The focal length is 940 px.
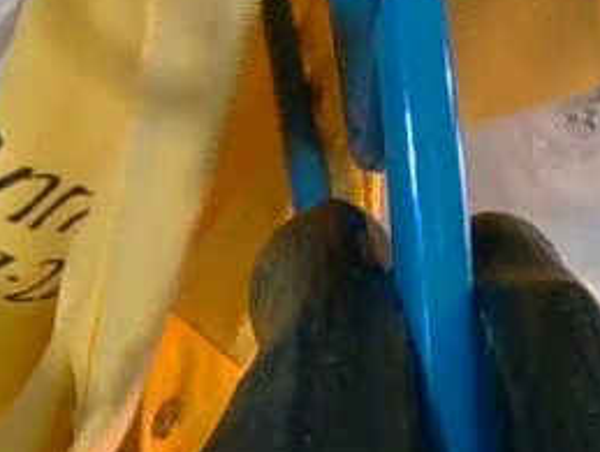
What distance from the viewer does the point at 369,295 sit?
7.5 centimetres

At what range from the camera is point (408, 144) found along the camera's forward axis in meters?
0.081

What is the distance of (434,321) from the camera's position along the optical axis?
72 mm

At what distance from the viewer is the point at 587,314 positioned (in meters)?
0.071

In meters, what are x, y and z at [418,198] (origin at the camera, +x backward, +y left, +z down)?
(-0.078, -0.010, -0.002)

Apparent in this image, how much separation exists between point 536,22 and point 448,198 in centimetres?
5.6

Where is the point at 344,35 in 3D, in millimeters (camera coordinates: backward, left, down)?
(-109, -5, -22)

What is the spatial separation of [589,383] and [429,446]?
12 mm

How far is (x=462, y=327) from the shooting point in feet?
0.238

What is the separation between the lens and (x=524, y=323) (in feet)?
0.232

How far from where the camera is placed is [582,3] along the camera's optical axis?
0.402 feet

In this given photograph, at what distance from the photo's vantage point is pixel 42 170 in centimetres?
20.2

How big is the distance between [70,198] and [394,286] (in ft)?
0.476

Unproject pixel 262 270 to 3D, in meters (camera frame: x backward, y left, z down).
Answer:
(-0.090, 0.003, 0.004)

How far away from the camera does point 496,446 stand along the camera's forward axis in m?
0.066
